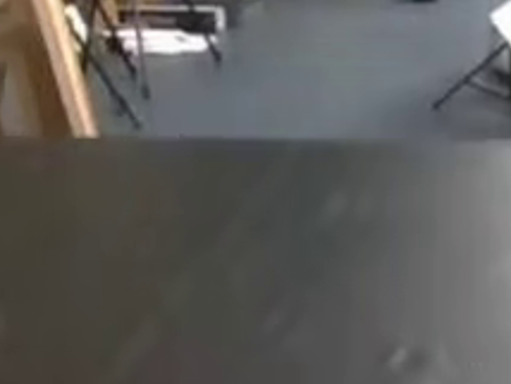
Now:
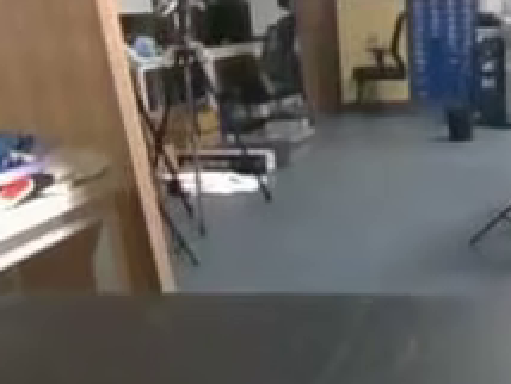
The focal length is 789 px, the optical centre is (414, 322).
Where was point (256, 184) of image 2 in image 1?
[204, 44]
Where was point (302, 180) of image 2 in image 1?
[254, 40]
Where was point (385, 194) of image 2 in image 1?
[342, 56]
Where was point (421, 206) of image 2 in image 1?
[380, 70]
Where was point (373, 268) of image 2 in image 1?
[328, 135]
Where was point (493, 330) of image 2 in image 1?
[437, 180]
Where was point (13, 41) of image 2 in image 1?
out of view
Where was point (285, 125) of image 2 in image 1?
out of view
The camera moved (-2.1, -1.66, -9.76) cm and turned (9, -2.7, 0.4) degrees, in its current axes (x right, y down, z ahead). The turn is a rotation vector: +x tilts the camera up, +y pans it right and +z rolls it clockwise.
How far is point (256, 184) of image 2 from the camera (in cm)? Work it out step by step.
Match in image 1: (204, 44)
Lens distortion: small
Without the rotation = (204, 44) rotated by (-9, 2.7, -0.4) degrees = (250, 181)
Disparity in x = 250 - 256 = -6 px, too small to triangulate
Depth ≈ 458.6 cm
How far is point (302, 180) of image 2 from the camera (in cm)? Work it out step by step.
Match in image 1: (254, 40)
Lens distortion: small
Without the rotation = (254, 40) rotated by (-9, 2.7, -0.4) degrees = (297, 176)
Disparity in x = 297 - 302 = -5 px, too small to triangulate
Depth ≈ 484.1 cm
